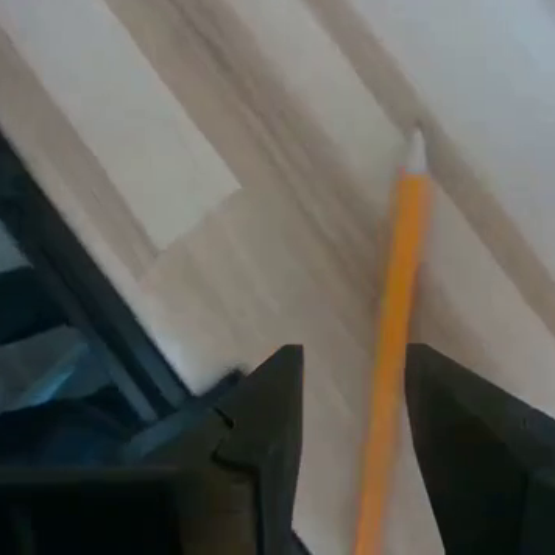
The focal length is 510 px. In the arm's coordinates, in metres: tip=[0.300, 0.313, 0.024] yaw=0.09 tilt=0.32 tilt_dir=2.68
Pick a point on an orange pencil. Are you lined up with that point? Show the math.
Orange pencil: at (396, 290)
Where the gripper would land: (378, 323)
Gap right in the picture ≈ 0.005 m
Gap up in the picture ≈ 0.010 m
Picture right, in the arm's axes = (cos(yaw), sin(yaw)) = (cos(0.09), sin(0.09)) = (0.996, 0.090)
Picture up, in the arm's axes = (-sin(yaw), cos(yaw)) = (-0.090, 0.996)
Move = gap right × picture right + gap up × picture up = 0.005 × (0.996, 0.090) + 0.010 × (-0.090, 0.996) = (0.004, 0.010) m
New position = tip + move = (0.300, 0.313) + (0.004, 0.010) = (0.304, 0.323) m
Length of the move = √(0.004² + 0.010²) = 0.011 m
Lined up (within 0.02 m)? 0.011 < 0.02, so yes
